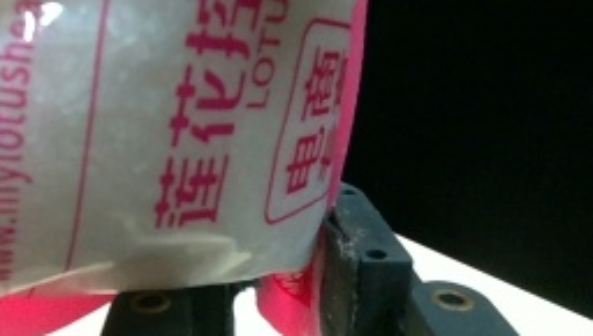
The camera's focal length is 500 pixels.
Query: Taking the bag near (26, 105) as the reference, how far behind it is the spot at (376, 318) in depth (cm)? A rough figure will do.
Result: 3 cm.
Query: Can you tell how far the spot at (160, 286) is from the camera (cm)? A rough figure will do.
Result: 7 cm.
Query: Work out how far the spot at (455, 325) is from the camera's viewpoint. Report lengths in cm. A rough figure will do.
Result: 7 cm.
Query: How much distance separates the camera from the spot at (200, 158) (cm)? A rough figure will do.
Result: 6 cm.
Query: How far does the bag near (26, 105) sit from the spot at (225, 191) (cm)? A rough figure will do.
Result: 3 cm.
Query: How much distance lies between the spot at (376, 318) and the spot at (160, 286), point to point (cm)? A rough figure will do.
Result: 3 cm.
Query: How far back from the lens is the spot at (246, 228) (cm)? A rough figure will do.
Result: 7 cm.
Query: If I'm looking through this camera, how far away is the spot at (114, 281) (cm)? A rough figure will do.
Result: 7 cm.
